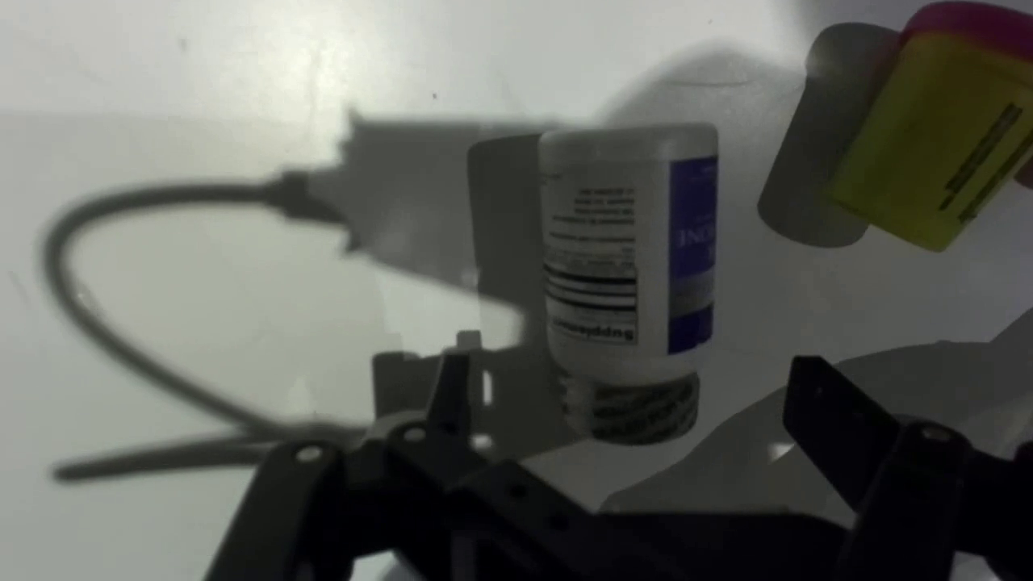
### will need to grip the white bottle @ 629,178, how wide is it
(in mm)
45mm

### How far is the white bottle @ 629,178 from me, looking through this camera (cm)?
14.1cm

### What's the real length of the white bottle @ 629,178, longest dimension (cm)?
6.6cm

